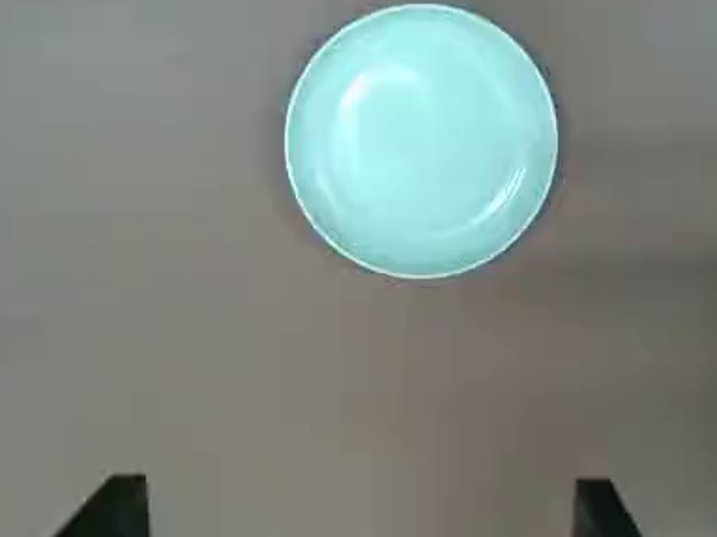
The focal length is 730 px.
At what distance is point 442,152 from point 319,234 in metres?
0.116

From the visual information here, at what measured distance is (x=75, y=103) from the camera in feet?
1.848

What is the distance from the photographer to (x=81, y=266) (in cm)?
59.3

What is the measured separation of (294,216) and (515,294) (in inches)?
7.30

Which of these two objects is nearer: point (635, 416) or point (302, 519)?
point (635, 416)

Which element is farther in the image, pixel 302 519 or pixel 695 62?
pixel 302 519

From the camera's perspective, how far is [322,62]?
1.723 ft

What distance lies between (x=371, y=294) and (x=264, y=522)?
0.226 m

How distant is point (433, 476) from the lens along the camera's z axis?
61.6cm

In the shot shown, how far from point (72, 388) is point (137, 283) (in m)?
0.110

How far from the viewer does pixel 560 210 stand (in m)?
0.556

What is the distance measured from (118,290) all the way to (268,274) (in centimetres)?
12.2

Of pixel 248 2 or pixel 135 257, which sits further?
pixel 135 257

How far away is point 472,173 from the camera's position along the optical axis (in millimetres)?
544

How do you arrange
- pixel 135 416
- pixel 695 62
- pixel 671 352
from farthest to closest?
pixel 135 416 → pixel 671 352 → pixel 695 62

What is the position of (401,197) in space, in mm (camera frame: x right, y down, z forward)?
(33, -54, 552)

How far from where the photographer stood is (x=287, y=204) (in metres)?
0.570

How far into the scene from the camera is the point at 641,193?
1.801 ft

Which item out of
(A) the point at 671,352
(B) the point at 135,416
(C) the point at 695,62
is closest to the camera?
(C) the point at 695,62

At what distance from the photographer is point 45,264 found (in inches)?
23.44

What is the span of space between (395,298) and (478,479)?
17.4 cm

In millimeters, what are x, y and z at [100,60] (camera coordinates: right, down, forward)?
(-194, -157, 554)

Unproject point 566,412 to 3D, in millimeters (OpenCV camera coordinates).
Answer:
(172, 120, 595)
